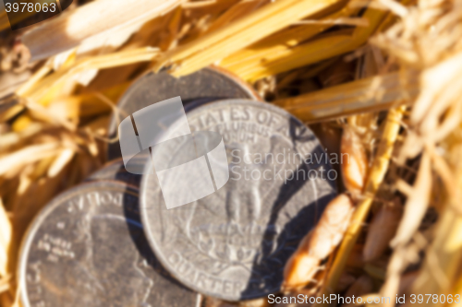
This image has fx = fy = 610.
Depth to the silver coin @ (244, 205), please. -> About 7.3 centimetres.
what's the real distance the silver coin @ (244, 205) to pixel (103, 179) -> Best guess: 1.8 centimetres.
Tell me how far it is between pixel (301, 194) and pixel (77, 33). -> It's about 3.2 centimetres.
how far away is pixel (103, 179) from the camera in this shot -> Approximately 7.7 centimetres.
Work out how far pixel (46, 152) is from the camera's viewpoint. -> 8.4 centimetres, roughly.
